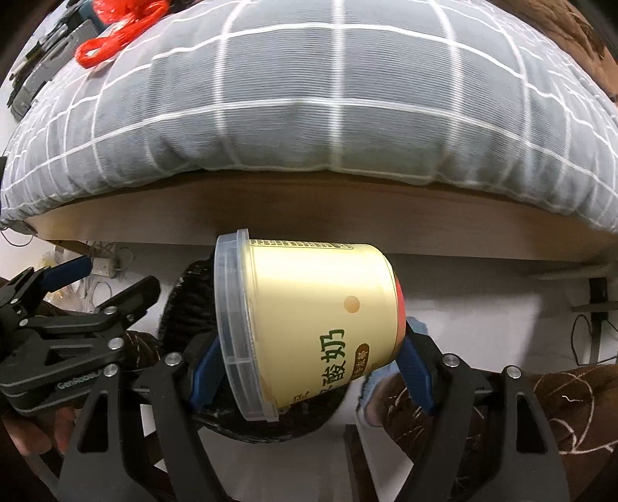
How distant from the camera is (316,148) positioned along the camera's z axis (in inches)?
3.73

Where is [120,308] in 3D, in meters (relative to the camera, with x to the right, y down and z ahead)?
(-0.098, 0.029, 0.088)

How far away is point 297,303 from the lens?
2.96 inches

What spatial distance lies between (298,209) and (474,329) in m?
0.554

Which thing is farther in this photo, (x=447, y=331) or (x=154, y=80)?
(x=447, y=331)

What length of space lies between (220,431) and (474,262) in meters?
0.650

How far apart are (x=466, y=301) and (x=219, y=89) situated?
623mm

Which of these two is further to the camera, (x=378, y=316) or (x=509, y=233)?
(x=509, y=233)

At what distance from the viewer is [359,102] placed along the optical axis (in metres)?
0.077

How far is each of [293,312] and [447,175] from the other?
96mm

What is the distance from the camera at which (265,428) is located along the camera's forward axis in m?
0.256

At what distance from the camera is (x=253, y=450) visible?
44.0 cm

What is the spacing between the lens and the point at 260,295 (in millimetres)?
72

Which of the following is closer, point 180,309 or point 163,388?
point 163,388

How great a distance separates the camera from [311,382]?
76 mm

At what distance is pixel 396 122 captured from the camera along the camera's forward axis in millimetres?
80

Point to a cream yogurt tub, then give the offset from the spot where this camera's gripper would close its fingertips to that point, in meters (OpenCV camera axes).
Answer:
(309, 328), offset (-0.003, -0.012, -0.055)

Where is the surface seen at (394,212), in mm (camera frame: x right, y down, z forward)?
(67, -33, 191)
